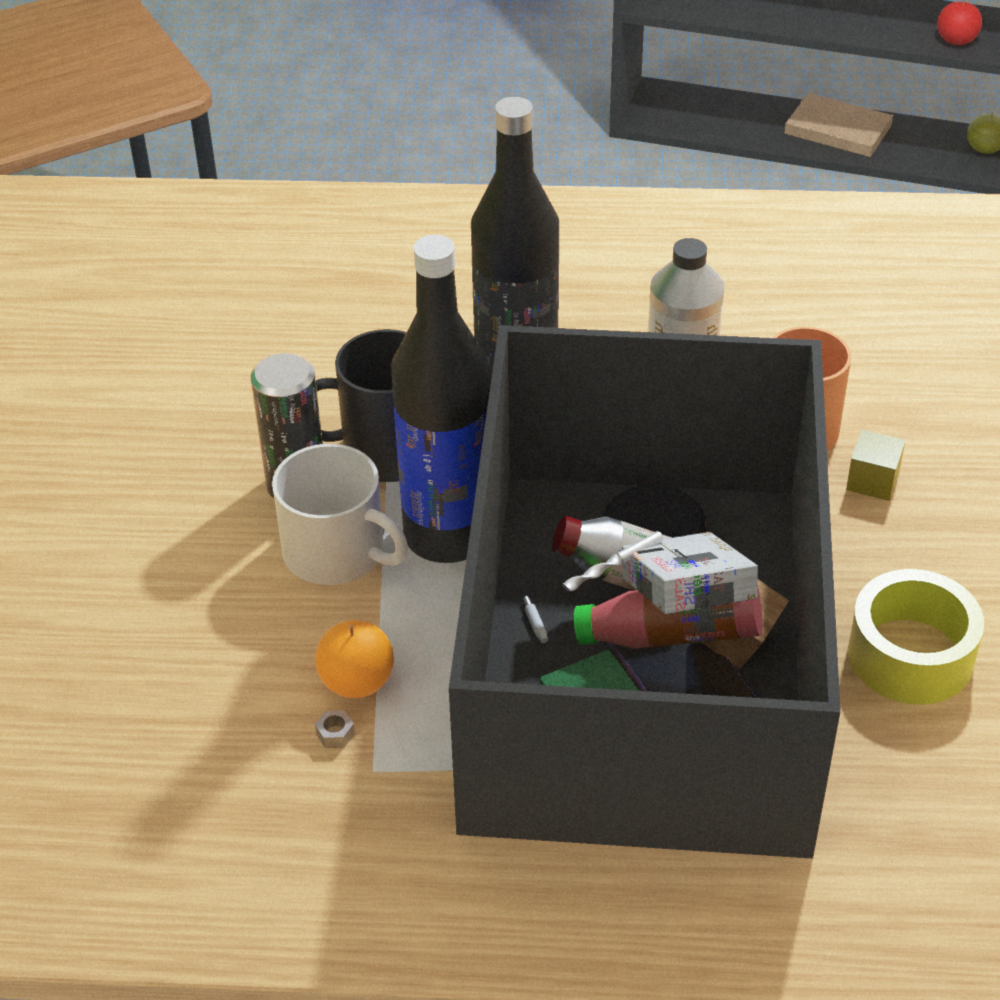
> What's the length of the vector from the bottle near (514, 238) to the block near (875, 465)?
0.36 meters
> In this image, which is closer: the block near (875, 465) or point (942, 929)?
Point (942, 929)
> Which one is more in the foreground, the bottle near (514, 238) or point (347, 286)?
The bottle near (514, 238)
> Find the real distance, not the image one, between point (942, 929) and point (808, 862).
0.10 meters
